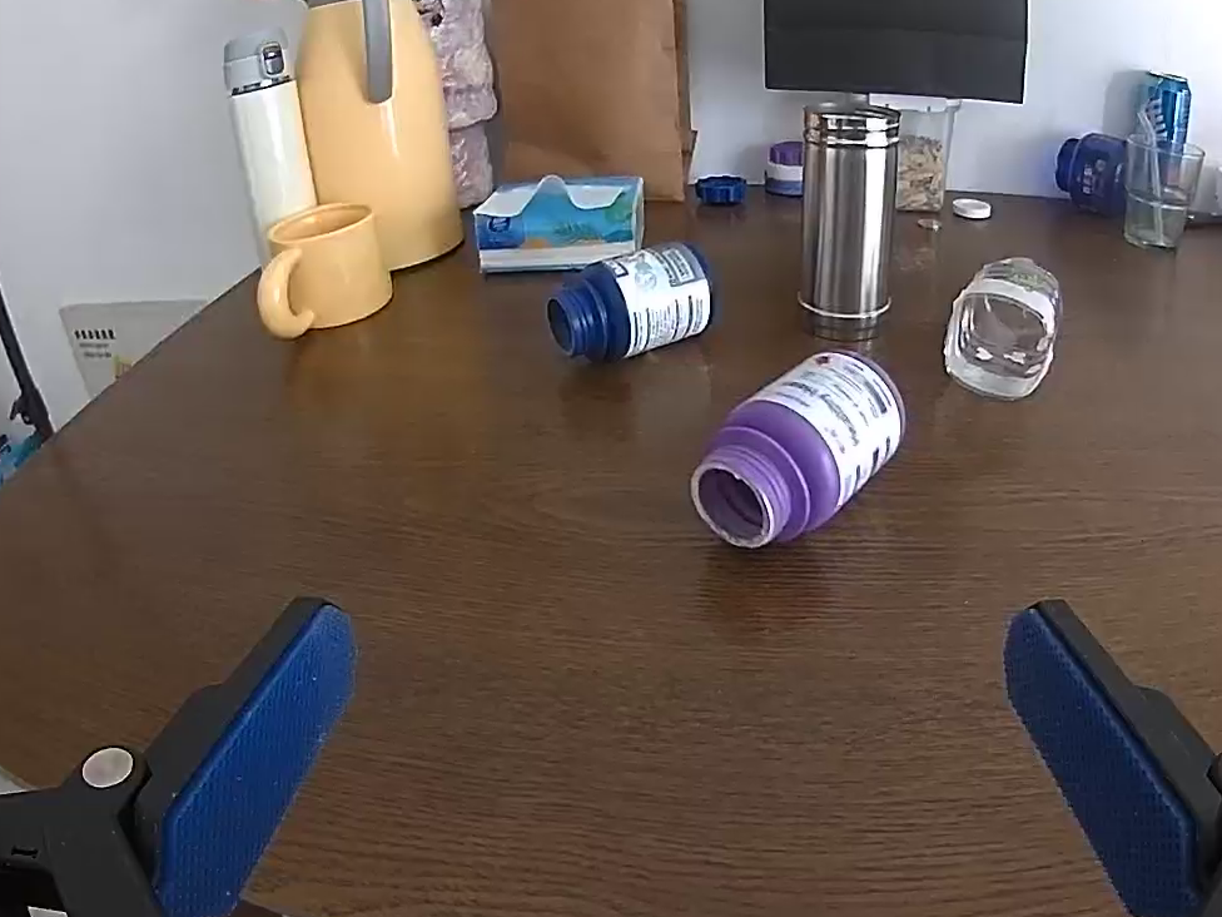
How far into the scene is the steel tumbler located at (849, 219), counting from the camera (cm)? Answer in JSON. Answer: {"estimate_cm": 47.2}
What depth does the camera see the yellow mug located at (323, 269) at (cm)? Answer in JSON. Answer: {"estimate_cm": 53.1}
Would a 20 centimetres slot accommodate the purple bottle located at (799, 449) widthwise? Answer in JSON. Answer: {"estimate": true}
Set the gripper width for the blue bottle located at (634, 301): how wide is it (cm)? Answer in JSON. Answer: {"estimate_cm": 6.0}
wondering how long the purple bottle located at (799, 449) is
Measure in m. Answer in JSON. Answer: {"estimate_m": 0.108}
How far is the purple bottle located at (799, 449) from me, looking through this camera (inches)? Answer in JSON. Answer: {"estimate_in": 12.2}
